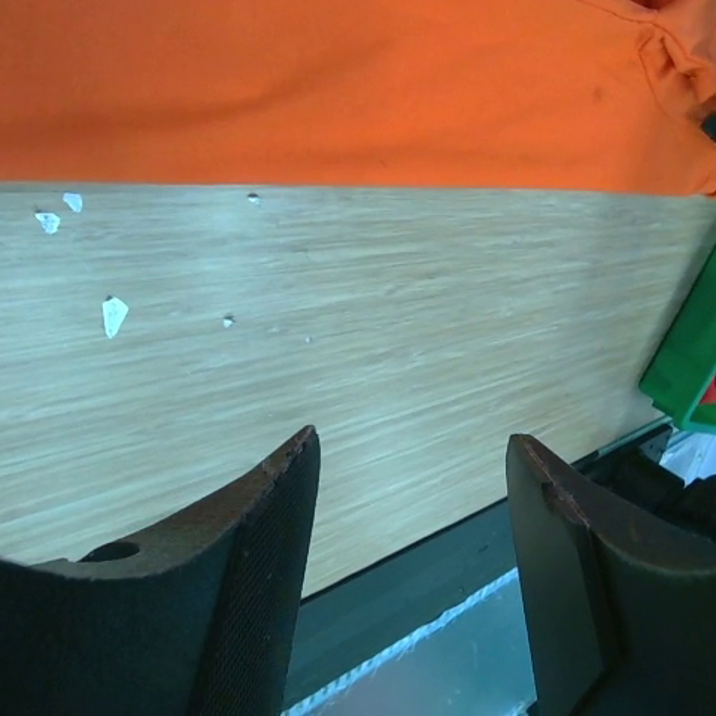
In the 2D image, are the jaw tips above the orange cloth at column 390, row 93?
No.
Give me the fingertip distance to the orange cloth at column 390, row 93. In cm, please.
Looks like 16.8 cm.
